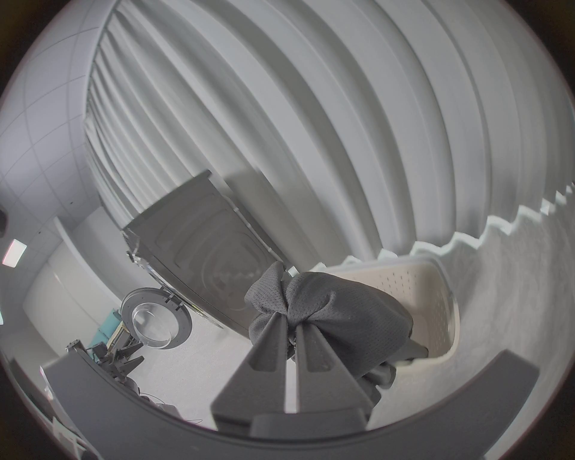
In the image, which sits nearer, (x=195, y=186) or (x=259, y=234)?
(x=195, y=186)

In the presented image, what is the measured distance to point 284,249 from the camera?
0.88m

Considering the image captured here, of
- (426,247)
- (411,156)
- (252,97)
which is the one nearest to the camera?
(411,156)

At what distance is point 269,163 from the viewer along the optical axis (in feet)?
2.04

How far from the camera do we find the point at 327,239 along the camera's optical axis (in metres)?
0.80

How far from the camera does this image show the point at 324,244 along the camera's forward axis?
80.4cm

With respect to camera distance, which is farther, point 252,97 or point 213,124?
point 213,124

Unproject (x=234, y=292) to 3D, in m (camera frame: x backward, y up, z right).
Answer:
(-0.562, -0.243, -0.209)

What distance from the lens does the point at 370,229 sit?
0.69 meters

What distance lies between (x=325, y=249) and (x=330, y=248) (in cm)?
3.2

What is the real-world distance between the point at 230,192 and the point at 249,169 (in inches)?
5.83

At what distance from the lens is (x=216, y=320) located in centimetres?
48.1

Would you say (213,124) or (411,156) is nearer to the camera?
(411,156)

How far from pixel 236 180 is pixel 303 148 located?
362mm

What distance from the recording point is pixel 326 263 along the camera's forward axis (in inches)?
33.43

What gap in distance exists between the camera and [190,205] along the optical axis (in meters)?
0.51

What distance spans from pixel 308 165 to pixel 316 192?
0.448ft

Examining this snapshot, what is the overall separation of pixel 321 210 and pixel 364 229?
0.22 m

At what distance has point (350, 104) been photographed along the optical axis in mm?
384

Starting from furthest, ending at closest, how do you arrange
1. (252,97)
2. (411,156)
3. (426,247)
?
(426,247) > (252,97) > (411,156)

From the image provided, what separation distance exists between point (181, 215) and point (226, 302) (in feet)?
1.16

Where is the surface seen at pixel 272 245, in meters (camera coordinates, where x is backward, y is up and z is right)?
(-0.835, -0.087, -0.080)

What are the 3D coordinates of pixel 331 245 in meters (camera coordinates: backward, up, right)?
(-0.817, -0.084, 0.237)
